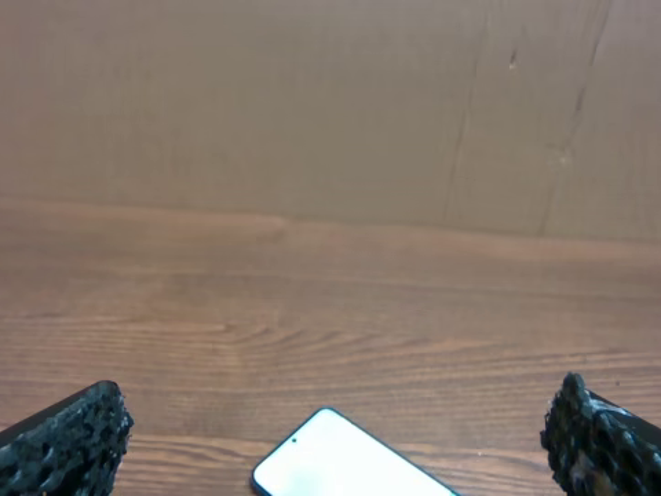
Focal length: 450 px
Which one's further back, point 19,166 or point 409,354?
From the camera's viewpoint, the farther of point 19,166 and point 409,354 is point 19,166.
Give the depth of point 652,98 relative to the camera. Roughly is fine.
From the viewpoint of this photo, point 652,98 is 0.56 m away.
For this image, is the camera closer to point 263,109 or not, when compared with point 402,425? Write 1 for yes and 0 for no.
0
